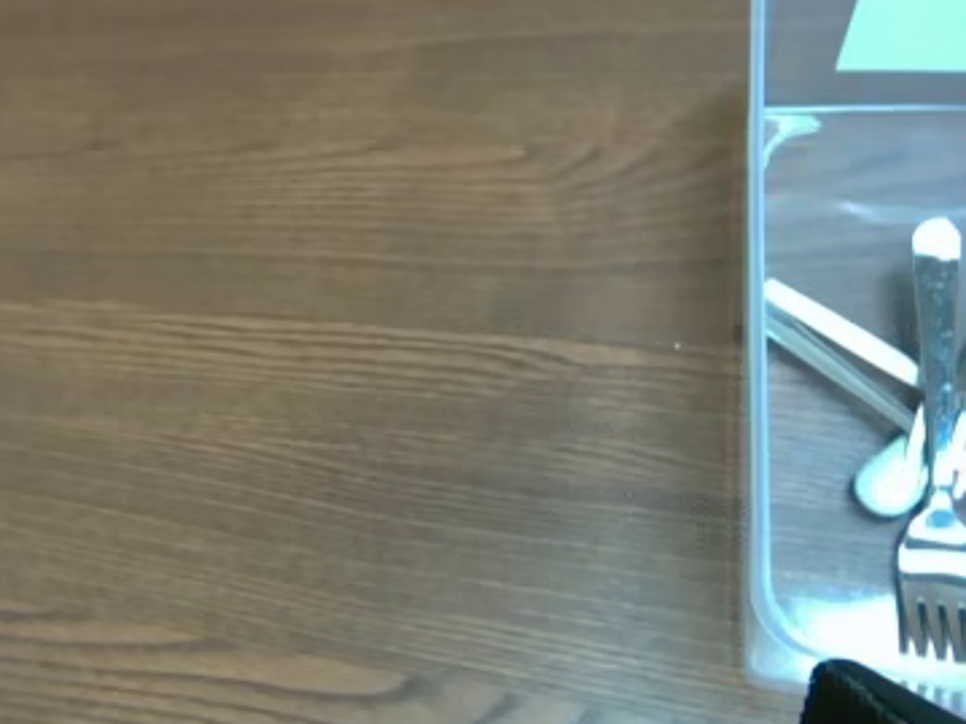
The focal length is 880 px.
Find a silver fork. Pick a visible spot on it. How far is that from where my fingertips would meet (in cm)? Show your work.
Where the fingertips would meet: pixel (371, 688), depth ≈ 9.5 cm
Silver fork: pixel (935, 555), depth ≈ 33.2 cm
Ahead = object depth − fingertip depth = 33.2 − 9.5 = 23.7 cm
Right of the fingertips ≈ 21.3 cm
Down from the fingertips ≈ 3.4 cm
Distance = √(ahead² + right² + down²) = √(23.7² + 21.3² + 3.4²) = 32.0 cm
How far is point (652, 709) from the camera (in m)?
0.325
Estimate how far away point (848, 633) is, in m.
0.325
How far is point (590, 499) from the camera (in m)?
0.370
